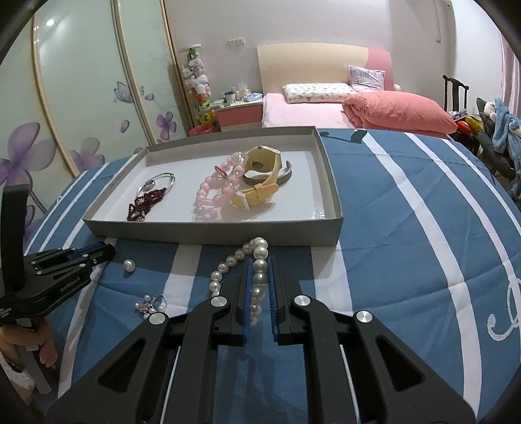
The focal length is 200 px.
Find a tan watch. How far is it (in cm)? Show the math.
Location: (263, 158)
Edges: (248, 210), (270, 147)
Apparent size = √((270 - 248)² + (210 - 147)²) = 67 px
Real size ≈ 7.8 cm
Distance = focal length × real size / apparent size = 200 × 7.8 / 67 = 23.3 cm
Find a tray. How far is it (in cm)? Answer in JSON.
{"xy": [302, 214], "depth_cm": 20.2}
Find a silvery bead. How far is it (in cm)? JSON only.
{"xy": [261, 252], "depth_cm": 12.9}
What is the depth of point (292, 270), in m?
0.160
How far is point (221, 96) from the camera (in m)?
1.928
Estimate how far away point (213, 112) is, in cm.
188.6
